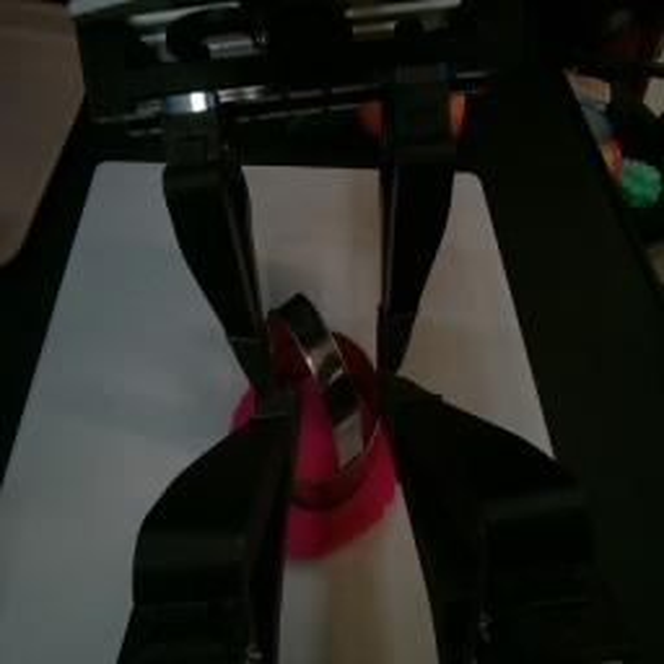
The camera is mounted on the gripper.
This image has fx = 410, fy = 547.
Prompt: Out of the dough @ <330, 530> and the surface at <143, 162>, which one is the farther away?
Response: I'd go with the surface at <143, 162>.

Prompt: Which one is closer to the lens, the surface at <94, 369> or the cutter @ <328, 387>, in this image?
Response: The cutter @ <328, 387> is in front.

Prompt: How far from the cutter @ <328, 387> is the dough @ <330, 530>?
Response: Looks like 5.0 centimeters.

Prompt: Using depth, how far is the surface at <94, 369> from the surface at <143, 162>?
Response: Roughly 12.1 centimeters.

Prompt: What's the as-the-crow-flies distance from the surface at <320, 307> to the surface at <115, 330>?
Response: About 11.5 centimeters apart.

Prompt: how far away is the surface at <35, 268> from the camera in this shot
Response: 23.7 centimeters from the camera.

Prompt: Tell me the distance from the viewpoint to the surface at <320, 307>.
Response: Somewhere near 24.0 centimeters.

Prompt: Give the 3D distance separating the surface at <35, 268> and the surface at <53, 315>.
Response: They're about 3.1 centimeters apart.

